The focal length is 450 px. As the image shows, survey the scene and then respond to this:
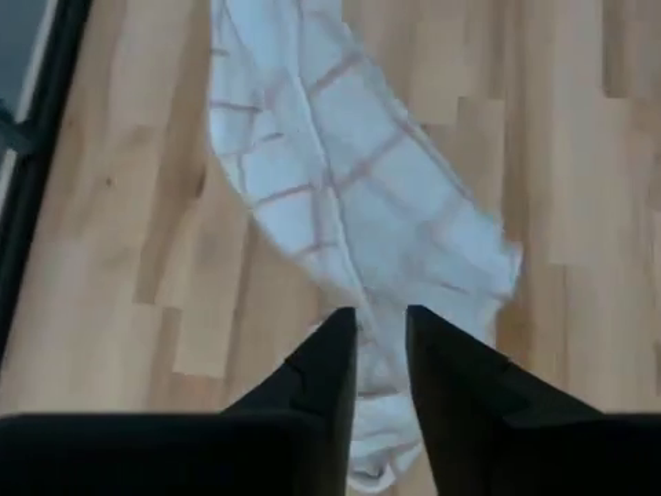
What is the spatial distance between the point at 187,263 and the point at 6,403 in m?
0.187

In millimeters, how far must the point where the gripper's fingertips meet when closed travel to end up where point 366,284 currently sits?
268

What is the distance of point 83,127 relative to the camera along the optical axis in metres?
0.425

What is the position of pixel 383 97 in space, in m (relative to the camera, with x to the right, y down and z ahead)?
(0.050, -0.141, 0.418)

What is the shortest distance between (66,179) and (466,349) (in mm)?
434

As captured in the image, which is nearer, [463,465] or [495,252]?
[463,465]

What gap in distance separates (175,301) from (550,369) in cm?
32.2

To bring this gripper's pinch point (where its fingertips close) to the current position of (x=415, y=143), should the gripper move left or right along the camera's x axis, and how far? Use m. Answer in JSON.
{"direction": "right", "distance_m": 0.064}

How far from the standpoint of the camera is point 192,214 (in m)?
0.404

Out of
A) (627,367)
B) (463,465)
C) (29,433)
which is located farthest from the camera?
(627,367)

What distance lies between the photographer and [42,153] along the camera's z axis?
1.356 feet

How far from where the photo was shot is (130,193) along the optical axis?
410 mm

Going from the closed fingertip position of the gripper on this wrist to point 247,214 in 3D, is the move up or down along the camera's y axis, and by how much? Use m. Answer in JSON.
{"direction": "up", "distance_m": 0.050}

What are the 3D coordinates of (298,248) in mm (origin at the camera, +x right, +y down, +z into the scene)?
(-28, 1, 390)

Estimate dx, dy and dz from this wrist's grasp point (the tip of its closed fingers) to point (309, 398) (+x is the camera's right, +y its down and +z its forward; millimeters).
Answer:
(-17, 1, -47)

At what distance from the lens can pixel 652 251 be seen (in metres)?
0.379

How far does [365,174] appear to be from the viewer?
39.7 cm

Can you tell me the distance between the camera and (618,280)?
0.375 m

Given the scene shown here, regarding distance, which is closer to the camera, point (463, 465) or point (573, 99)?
point (463, 465)

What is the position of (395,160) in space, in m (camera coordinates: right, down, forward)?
(0.059, -0.079, 0.402)

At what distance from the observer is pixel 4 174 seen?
1.322 ft

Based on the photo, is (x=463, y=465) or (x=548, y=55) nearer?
(x=463, y=465)

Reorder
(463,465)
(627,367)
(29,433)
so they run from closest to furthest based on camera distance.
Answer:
(29,433) < (463,465) < (627,367)

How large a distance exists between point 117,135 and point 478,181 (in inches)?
13.23

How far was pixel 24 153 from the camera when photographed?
0.405 meters

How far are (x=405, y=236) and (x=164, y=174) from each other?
225mm

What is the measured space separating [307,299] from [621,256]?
27.7cm
